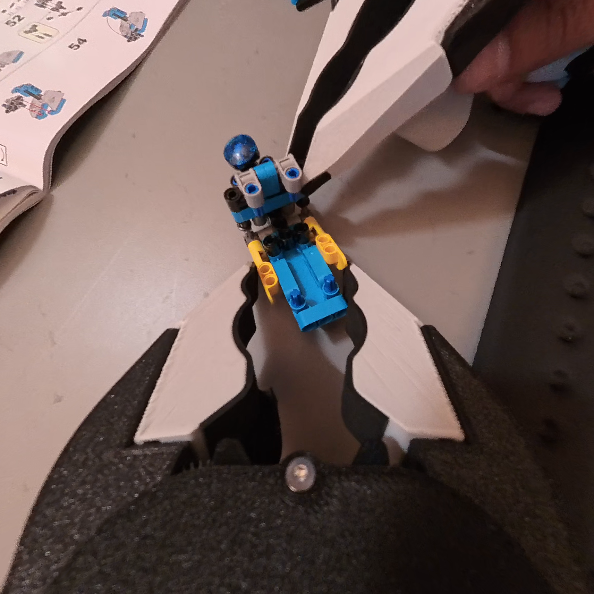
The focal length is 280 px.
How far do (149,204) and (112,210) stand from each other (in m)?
0.02

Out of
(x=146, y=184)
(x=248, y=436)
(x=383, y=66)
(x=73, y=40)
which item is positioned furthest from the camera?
(x=73, y=40)

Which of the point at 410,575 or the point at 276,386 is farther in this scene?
the point at 276,386

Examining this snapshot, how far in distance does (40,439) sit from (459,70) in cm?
23.5

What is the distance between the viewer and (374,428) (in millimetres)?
69

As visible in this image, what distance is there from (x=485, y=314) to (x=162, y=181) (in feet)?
0.66

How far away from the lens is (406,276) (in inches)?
5.98

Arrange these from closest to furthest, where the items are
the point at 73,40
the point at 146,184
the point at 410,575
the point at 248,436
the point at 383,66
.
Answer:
the point at 410,575 → the point at 383,66 → the point at 248,436 → the point at 146,184 → the point at 73,40

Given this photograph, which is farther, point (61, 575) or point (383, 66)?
point (383, 66)

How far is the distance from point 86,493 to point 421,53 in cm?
13.6

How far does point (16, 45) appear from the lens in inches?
7.49

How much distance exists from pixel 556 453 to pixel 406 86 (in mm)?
148

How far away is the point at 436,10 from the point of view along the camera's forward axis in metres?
0.08

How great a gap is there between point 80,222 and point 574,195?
0.27 metres

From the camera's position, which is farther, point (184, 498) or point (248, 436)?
point (248, 436)

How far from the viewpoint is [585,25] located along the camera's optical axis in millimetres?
87

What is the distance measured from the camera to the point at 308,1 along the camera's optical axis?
0.638ft

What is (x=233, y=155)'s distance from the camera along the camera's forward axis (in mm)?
127

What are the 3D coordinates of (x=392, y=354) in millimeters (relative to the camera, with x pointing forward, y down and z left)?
(82, 17, -29)

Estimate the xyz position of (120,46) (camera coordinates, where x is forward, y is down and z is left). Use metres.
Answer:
(0.193, -0.171, 0.120)

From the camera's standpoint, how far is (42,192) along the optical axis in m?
0.17

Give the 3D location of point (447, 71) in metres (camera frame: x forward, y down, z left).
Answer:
(0.085, -0.070, -0.047)

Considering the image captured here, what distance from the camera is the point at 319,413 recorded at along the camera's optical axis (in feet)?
0.46
